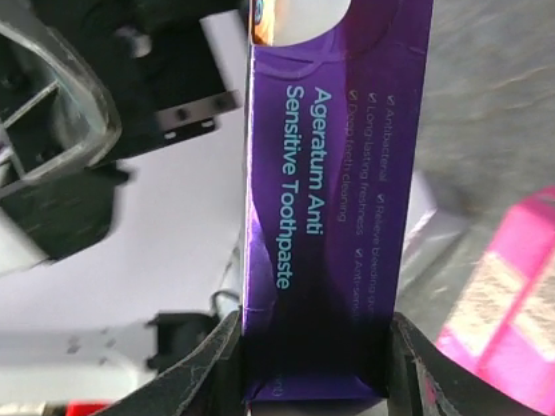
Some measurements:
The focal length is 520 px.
Next: depth of pixel (112, 138) minus depth of pixel (323, 242). Tell me briefly.
=> The camera's distance to pixel (112, 138) is greater than its distance to pixel (323, 242) by 5.8 cm.
How far back from the lens is pixel (312, 204)? Tell me briefly.
=> From the viewpoint of this photo, pixel (312, 204) is 11.6 cm away.
Could you estimate how far pixel (299, 166) is from the camera? Tell me briefly.
=> Looking through the camera, pixel (299, 166) is about 11.4 cm away.
From where this photo was taken, how far away is pixel (46, 360)? Tell me briefly.
=> In this image, the depth of pixel (46, 360) is roughly 43.6 cm.
From this vantage point, how far off is pixel (362, 226)? Tell me briefly.
=> Looking through the camera, pixel (362, 226) is about 11.7 cm away.
Less than 32 cm between the lens and pixel (26, 306)?
=> No.
